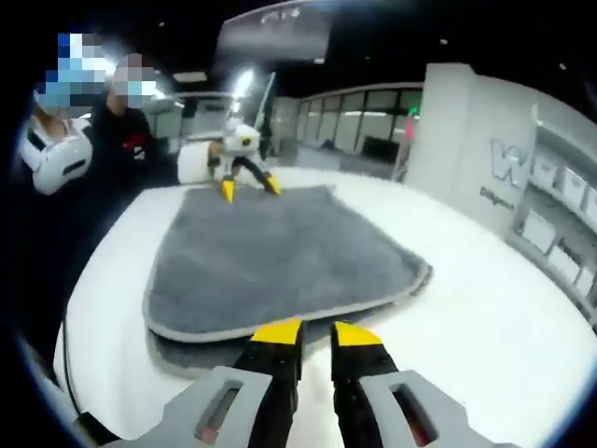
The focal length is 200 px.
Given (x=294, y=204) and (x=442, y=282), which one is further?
(x=294, y=204)

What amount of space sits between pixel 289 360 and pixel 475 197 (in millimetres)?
2688

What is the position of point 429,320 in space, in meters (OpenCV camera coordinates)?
(0.131, 0.098, 0.175)

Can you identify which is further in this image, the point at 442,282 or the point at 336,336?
the point at 442,282

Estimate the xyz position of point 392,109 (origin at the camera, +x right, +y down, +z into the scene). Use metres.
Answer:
(1.591, -2.407, 3.133)

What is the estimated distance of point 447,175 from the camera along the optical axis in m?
2.020

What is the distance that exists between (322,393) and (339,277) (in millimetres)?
128

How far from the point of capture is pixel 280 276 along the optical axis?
20.1cm

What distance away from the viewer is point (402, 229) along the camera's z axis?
15.89 inches

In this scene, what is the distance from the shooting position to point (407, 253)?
0.271 metres

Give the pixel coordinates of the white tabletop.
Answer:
[494, 317]

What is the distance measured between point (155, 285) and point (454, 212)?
3.342 feet

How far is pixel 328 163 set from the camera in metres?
2.267

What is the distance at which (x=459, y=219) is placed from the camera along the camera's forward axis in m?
0.633

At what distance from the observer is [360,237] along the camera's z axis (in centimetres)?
30.4

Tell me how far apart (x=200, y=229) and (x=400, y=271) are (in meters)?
0.279

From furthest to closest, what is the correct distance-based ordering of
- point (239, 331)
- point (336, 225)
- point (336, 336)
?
point (336, 225)
point (239, 331)
point (336, 336)

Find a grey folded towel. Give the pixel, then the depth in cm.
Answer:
(279, 251), 24.0 cm

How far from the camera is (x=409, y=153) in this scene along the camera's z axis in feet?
7.788
